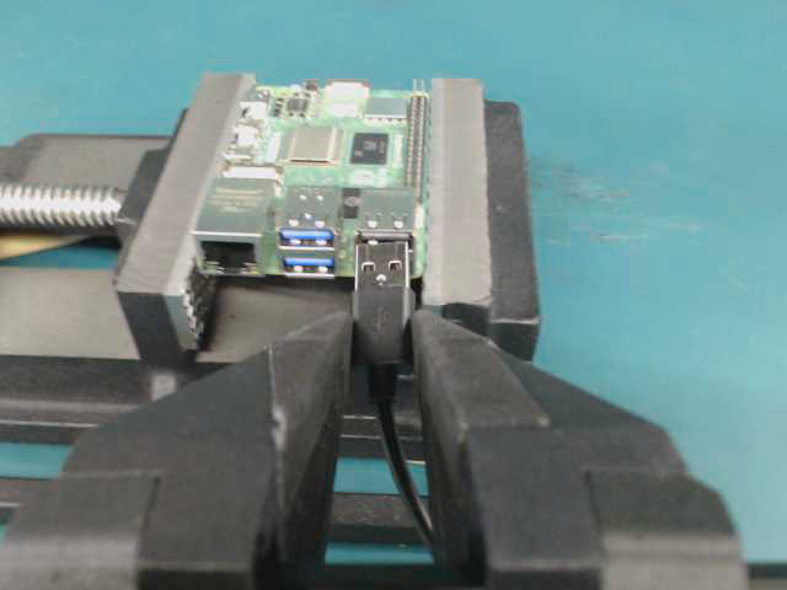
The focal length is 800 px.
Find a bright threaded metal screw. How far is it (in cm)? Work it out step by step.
Pixel: (80, 208)
Edges: (61, 229), (62, 186)
Apparent size = √((62 - 61)² + (229 - 186)²) = 43 px
Actual size ≈ 1.3 cm
Distance from the camera = focal length × actual size / apparent size = 800 × 1.3 / 43 = 24.2 cm
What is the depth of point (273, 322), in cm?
21.9
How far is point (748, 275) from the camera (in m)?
0.275
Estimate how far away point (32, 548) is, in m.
0.066
